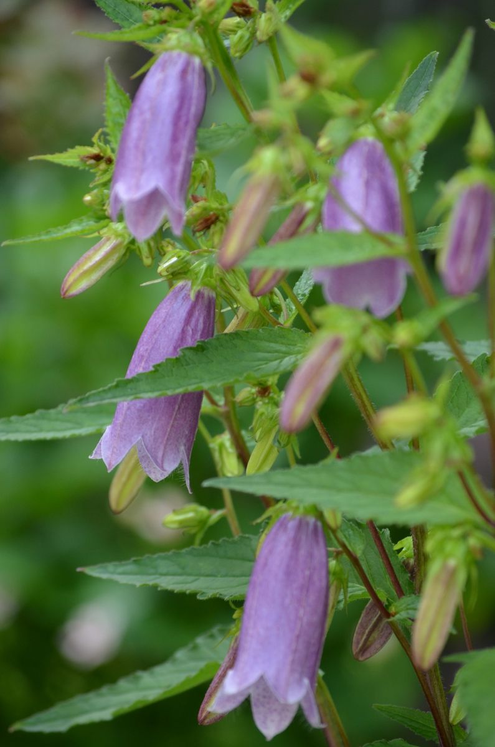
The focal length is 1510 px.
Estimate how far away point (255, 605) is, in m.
0.35
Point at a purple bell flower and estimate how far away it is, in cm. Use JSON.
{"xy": [282, 628], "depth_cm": 35.0}
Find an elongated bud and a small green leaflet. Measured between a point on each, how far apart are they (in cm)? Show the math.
Elongated bud: at (251, 209), depth ~ 30.9 cm
Small green leaflet: at (360, 488), depth ~ 32.3 cm
Difference in the image plane ~ 6.3 cm
Depth difference = 32.3 - 30.9 = 1.4 cm
Distance = sqrt(difference in the image plane**2 + depth difference**2) = sqrt(6.3**2 + 1.4**2) = 6.5 cm
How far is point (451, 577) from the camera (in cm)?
31.0
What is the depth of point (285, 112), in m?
0.30
